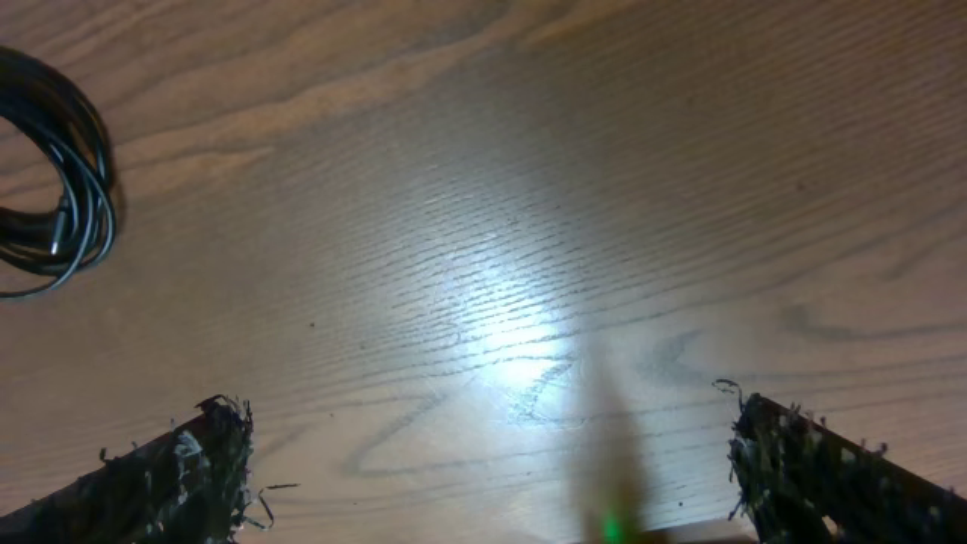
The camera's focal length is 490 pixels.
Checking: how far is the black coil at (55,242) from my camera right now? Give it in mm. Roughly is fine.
285 millimetres
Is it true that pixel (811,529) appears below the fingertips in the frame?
yes
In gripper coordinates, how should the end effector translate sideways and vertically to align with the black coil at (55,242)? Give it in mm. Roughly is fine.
left by 250 millimetres, down by 32 millimetres
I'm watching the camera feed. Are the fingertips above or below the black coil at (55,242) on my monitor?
below
